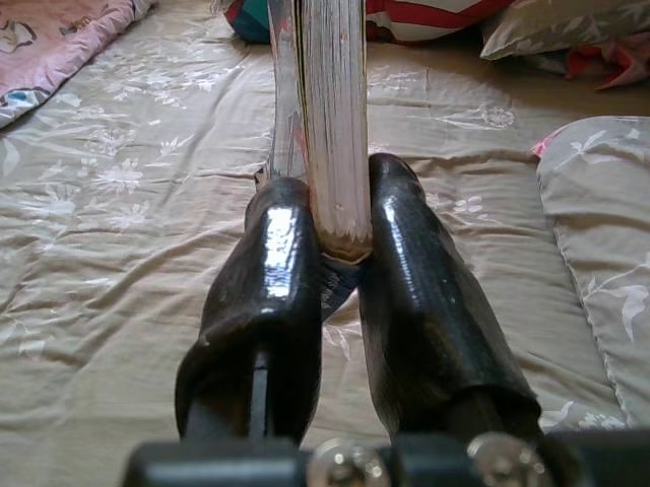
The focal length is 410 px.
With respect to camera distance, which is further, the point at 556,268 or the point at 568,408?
the point at 556,268

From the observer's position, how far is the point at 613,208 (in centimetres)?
46.3

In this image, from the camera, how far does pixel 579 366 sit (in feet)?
1.381

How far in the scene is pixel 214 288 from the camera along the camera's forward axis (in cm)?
7.2

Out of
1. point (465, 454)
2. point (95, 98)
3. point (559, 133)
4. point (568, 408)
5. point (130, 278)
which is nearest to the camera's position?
point (465, 454)

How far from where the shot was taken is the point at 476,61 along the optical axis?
0.900m

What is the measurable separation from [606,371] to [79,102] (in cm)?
96.4

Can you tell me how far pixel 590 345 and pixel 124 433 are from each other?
48.8cm

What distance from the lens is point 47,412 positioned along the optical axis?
0.401 metres

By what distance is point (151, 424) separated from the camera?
0.390 meters

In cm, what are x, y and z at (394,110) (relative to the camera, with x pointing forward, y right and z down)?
(78.2, 14.2, -25.5)

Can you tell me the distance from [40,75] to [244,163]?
51.2 centimetres

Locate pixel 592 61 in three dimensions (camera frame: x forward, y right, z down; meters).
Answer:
(0.827, 0.562, -0.374)

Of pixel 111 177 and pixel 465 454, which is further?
pixel 111 177

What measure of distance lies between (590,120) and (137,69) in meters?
0.895

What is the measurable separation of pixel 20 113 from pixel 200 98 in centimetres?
32.3

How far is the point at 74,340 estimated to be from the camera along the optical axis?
45.3 cm

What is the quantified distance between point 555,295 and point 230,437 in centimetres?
52.0

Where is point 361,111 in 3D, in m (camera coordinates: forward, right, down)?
(0.071, 0.007, -0.023)

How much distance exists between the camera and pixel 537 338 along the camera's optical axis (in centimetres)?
44.9

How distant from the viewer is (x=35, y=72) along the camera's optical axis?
0.836m

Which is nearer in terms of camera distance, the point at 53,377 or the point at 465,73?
the point at 53,377

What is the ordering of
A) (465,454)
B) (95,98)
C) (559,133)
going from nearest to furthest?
(465,454) < (559,133) < (95,98)
